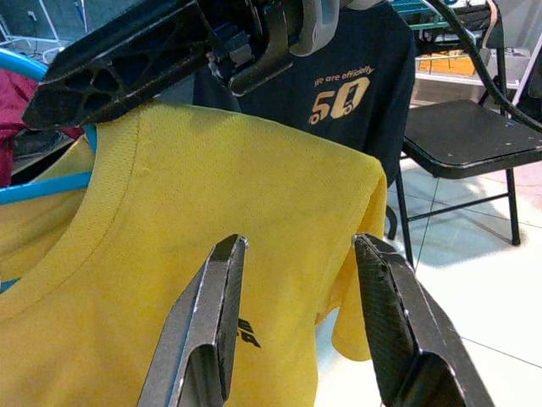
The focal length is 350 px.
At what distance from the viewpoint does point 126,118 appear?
140mm

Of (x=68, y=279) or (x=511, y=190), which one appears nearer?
(x=68, y=279)

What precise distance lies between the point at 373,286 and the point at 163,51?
0.106 meters

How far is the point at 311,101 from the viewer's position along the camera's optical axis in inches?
22.69

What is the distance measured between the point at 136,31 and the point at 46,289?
0.402 feet

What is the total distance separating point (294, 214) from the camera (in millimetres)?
191

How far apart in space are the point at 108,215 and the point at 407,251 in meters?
0.933

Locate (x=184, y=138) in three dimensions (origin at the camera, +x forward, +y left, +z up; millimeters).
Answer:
(154, 40, 30)

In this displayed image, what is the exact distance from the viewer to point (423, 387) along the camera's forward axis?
6.9 cm

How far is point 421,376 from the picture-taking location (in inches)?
2.69

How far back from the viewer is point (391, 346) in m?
0.076

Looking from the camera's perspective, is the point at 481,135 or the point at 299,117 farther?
the point at 481,135

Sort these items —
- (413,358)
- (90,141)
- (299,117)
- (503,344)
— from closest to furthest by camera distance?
(413,358) < (90,141) < (299,117) < (503,344)

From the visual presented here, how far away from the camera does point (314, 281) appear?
21.3cm

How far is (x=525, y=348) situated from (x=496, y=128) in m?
0.584

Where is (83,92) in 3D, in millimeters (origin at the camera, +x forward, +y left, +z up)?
(123, 68, 41)

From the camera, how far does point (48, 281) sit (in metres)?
0.157

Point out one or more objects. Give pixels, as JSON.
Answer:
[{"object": "yellow T-shirt", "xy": [279, 186]}, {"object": "black folding chair", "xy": [474, 126]}]
